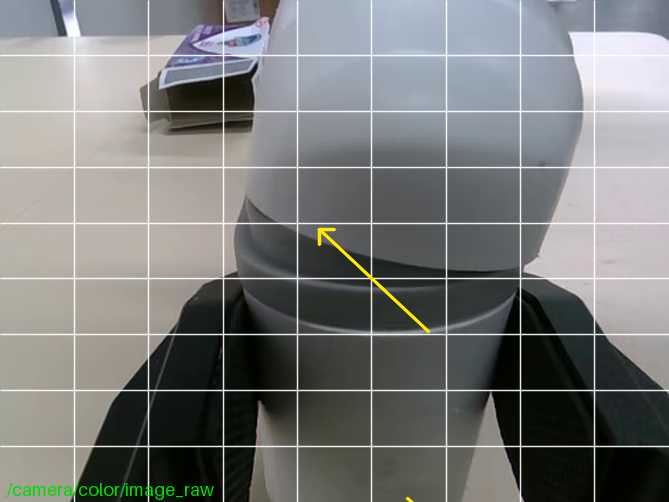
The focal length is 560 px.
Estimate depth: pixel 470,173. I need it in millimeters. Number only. 62
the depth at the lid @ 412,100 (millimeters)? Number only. 61
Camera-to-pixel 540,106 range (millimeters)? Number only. 65
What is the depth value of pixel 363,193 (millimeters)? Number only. 63
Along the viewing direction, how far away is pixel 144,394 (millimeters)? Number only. 65
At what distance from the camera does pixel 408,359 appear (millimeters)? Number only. 71
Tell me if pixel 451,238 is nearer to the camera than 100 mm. yes
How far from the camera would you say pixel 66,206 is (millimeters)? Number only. 276
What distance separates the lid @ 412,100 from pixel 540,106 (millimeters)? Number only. 16
